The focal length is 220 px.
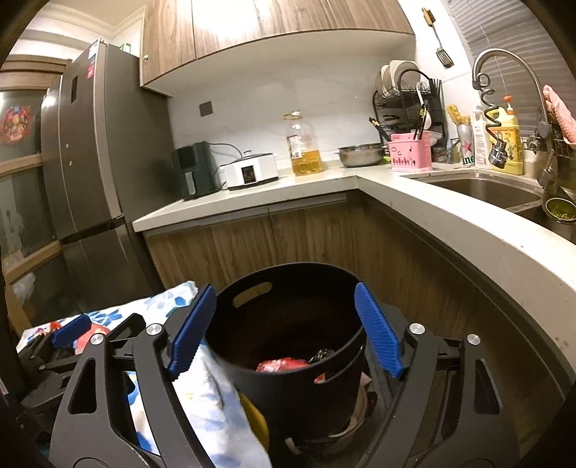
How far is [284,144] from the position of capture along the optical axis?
4.033 ft

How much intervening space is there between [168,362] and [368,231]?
2.619ft

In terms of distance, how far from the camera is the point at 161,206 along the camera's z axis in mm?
1067

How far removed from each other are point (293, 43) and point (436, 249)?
1.139 metres

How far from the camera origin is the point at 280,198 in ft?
2.522

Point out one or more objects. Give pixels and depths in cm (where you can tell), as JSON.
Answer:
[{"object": "red wrapper", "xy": [284, 364], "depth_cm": 36.2}, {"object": "tall grey fridge", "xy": [94, 162]}, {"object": "sink", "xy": [482, 187]}, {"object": "oil bottle", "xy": [304, 143], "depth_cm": 102.9}, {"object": "air fryer", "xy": [194, 169], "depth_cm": 107.0}, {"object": "round black bin", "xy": [295, 396], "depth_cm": 18.3}]

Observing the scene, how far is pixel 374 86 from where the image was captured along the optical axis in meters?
1.076

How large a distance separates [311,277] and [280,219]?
18.10 inches

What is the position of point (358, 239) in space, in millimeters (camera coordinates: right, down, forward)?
(280, 38, 807)

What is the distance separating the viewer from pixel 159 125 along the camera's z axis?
3.501ft

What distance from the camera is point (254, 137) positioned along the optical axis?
4.020 feet

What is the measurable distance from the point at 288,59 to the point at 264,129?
1.581 feet

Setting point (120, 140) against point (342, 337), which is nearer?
point (342, 337)

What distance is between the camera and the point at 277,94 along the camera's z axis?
1140 millimetres

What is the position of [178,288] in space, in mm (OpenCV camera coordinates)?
(-288, 158, 523)

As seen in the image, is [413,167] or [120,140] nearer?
[413,167]

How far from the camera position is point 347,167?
3.630 feet

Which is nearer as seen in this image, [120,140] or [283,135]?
[120,140]
